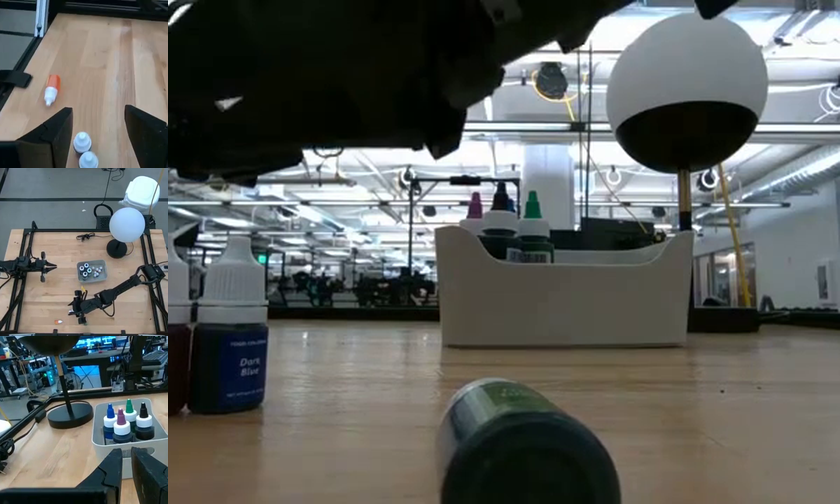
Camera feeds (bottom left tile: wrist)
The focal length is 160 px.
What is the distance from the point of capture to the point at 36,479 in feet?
1.090

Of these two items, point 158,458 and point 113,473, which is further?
point 158,458

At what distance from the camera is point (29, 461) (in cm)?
39.2

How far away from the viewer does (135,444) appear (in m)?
0.239

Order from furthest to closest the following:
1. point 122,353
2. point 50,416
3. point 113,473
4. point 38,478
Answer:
1. point 122,353
2. point 50,416
3. point 38,478
4. point 113,473

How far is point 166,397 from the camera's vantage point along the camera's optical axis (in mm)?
588

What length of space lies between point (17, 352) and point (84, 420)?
3.889m

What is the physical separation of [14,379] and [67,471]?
4.158 metres

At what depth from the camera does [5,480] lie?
34.8 cm

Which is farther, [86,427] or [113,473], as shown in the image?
[86,427]

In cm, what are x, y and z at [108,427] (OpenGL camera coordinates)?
(4.4, -1.4, -28.6)

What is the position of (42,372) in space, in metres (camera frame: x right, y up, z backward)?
(-1.012, 1.170, -4.217)

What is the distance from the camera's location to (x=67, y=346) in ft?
1.489

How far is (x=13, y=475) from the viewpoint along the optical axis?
35.7 centimetres

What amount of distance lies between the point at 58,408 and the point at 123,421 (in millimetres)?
384

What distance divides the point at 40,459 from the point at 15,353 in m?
3.880

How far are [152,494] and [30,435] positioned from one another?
1.598 feet

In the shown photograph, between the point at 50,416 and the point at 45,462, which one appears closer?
the point at 45,462

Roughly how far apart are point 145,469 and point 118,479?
0.051ft

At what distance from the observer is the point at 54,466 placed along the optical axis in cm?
35.5

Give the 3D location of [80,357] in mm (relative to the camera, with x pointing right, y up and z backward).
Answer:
(-24, 447, -1174)

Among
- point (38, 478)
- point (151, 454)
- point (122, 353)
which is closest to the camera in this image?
point (151, 454)

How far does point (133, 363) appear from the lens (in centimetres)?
61.5
